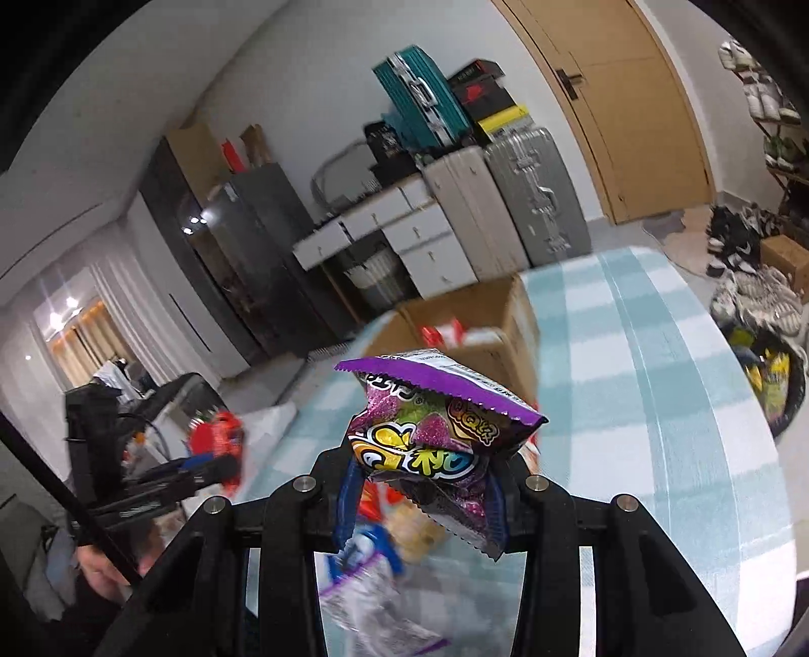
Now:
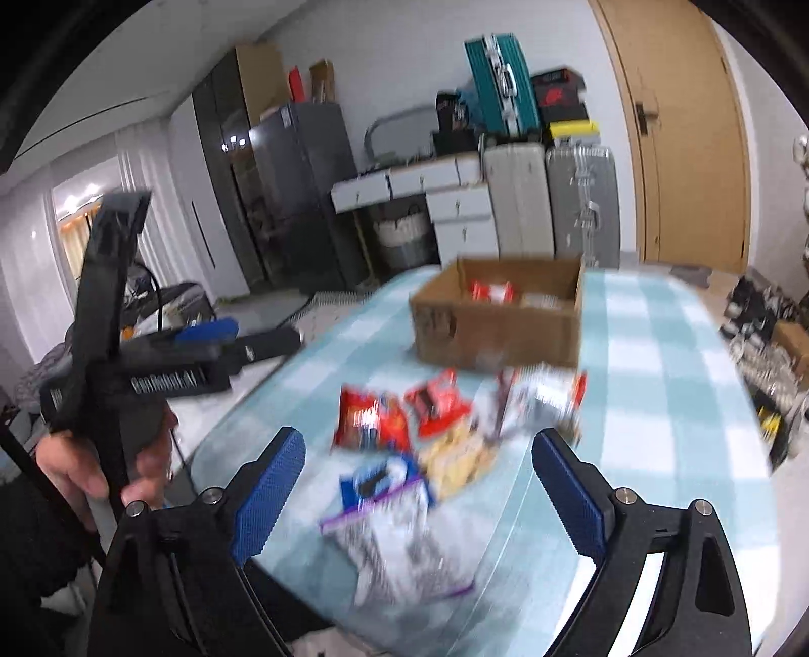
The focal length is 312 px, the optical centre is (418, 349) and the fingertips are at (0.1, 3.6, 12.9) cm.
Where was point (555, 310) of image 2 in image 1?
[490, 341]
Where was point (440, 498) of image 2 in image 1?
[406, 563]
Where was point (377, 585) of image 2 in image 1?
[357, 646]
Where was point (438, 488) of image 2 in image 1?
[403, 556]
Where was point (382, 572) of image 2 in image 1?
[358, 636]
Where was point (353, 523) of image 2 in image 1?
[335, 596]
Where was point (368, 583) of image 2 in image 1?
[351, 644]
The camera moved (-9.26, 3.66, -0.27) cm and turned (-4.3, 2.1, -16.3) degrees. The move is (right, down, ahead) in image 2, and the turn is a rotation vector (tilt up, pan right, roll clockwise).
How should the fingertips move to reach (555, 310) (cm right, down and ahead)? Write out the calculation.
Match in image 1: (490, 341)
Lens distortion: too large to triangulate
Depth ≈ 30.7 cm
Right of the camera ≈ 14.6 cm
Down from the camera ≈ -4.2 cm
From the fingertips = (right, down, depth) - fingertips = (14.6, -4.2, 30.7) - (0.1, 3.6, 12.9) = (14.5, -7.8, 17.8) cm
Would the fingertips close on that exact spot? no
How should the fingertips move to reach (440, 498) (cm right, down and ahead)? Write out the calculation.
Match in image 1: (406, 563)
Lens distortion: too large to triangulate
Depth ≈ 26.6 cm
Right of the camera ≈ 2.0 cm
Down from the camera ≈ 13.8 cm
From the fingertips = (right, down, depth) - fingertips = (2.0, 13.8, 26.6) - (0.1, 3.6, 12.9) = (1.9, 10.2, 13.7) cm
Would the fingertips close on that exact spot? no
